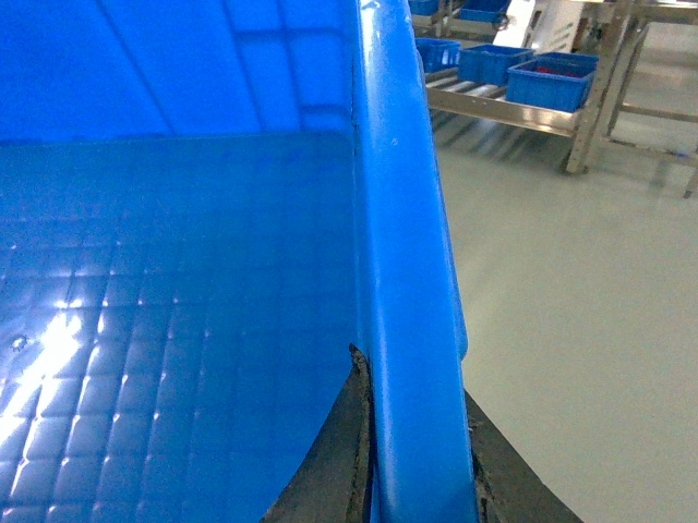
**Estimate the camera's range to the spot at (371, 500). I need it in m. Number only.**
0.071

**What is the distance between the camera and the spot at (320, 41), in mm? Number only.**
249

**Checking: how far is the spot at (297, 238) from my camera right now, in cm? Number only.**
27.5

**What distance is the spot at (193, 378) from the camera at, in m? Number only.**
0.241

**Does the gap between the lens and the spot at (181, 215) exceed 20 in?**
no

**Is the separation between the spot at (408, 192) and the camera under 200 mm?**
yes

